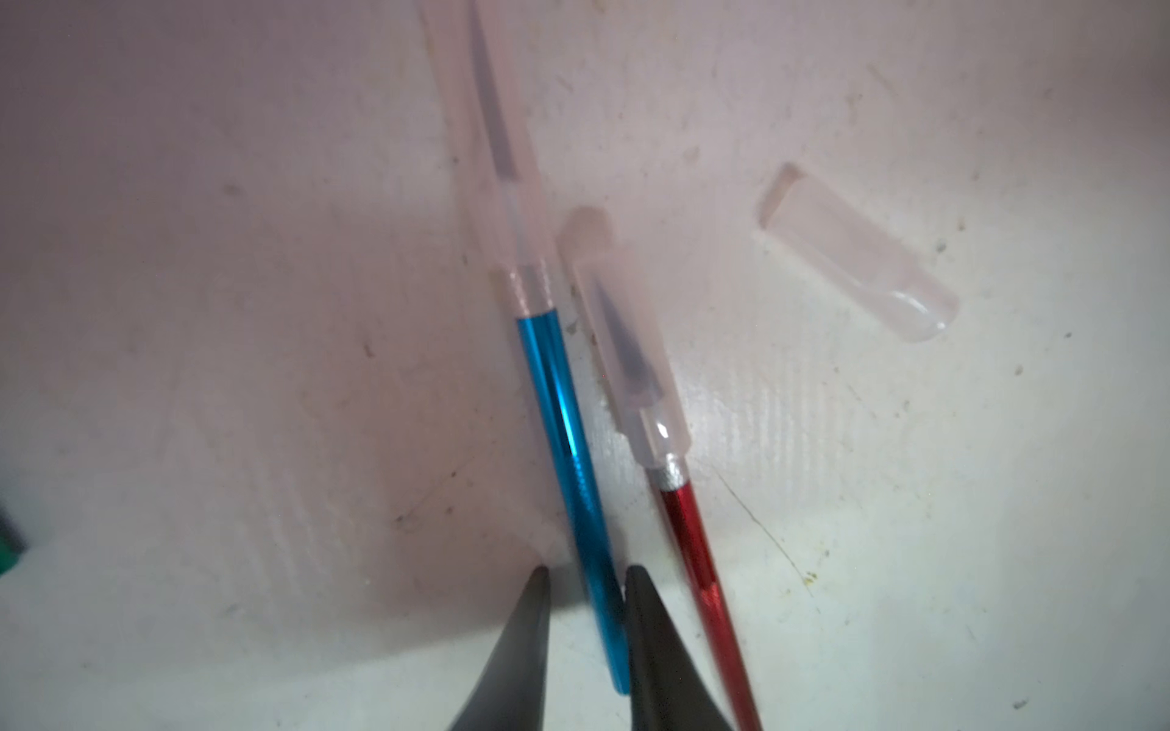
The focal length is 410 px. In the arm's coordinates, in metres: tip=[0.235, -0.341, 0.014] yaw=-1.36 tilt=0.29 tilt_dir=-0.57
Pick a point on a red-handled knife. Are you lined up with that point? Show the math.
Red-handled knife: pixel (698, 557)
Where the gripper would land: (587, 590)
Gap right in the image ≈ 0.026 m
Gap up in the image ≈ 0.006 m
Image right, in the arm's axes = (cos(yaw), sin(yaw)) = (cos(-1.36), sin(-1.36)) = (0.209, -0.978)
Image up, in the arm's axes = (-sin(yaw), cos(yaw)) = (0.978, 0.209)
Move = gap right × image right + gap up × image up = 0.026 × (0.209, -0.978) + 0.006 × (0.978, 0.209) = (0.011, -0.024) m
Target = tip + move = (0.235, -0.341) + (0.011, -0.024) = (0.246, -0.365) m
Distance to move = √(0.011² + (-0.024)²) = 0.026 m
Lined up (within 0.02 m)? 0.026 ≥ 0.02, so no
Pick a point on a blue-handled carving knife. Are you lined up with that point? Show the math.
Blue-handled carving knife: pixel (562, 431)
Where the gripper would land: (587, 590)
Gap right in the image ≈ -0.006 m
Gap up in the image ≈ 0.039 m
Image right, in the arm's axes = (cos(yaw), sin(yaw)) = (cos(-1.36), sin(-1.36)) = (0.209, -0.978)
Image up, in the arm's axes = (-sin(yaw), cos(yaw)) = (0.978, 0.209)
Move = gap right × image right + gap up × image up = -0.006 × (0.209, -0.978) + 0.039 × (0.978, 0.209) = (0.037, 0.014) m
Target = tip + move = (0.235, -0.341) + (0.037, 0.014) = (0.272, -0.327) m
Distance to move = √(0.037² + 0.014²) = 0.040 m
Lined up (within 0.02 m)? 0.040 ≥ 0.02, so no
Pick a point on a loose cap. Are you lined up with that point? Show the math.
Loose cap: pixel (853, 253)
Where the gripper would land: (587, 590)
Gap right in the image ≈ 0.057 m
Gap up in the image ≈ 0.071 m
Image right, in the arm's axes = (cos(yaw), sin(yaw)) = (cos(-1.36), sin(-1.36)) = (0.209, -0.978)
Image up, in the arm's axes = (-sin(yaw), cos(yaw)) = (0.978, 0.209)
Move = gap right × image right + gap up × image up = 0.057 × (0.209, -0.978) + 0.071 × (0.978, 0.209) = (0.081, -0.041) m
Target = tip + move = (0.235, -0.341) + (0.081, -0.041) = (0.316, -0.382) m
Distance to move = √(0.081² + (-0.041)²) = 0.091 m
Lined up (within 0.02 m)? 0.091 ≥ 0.02, so no
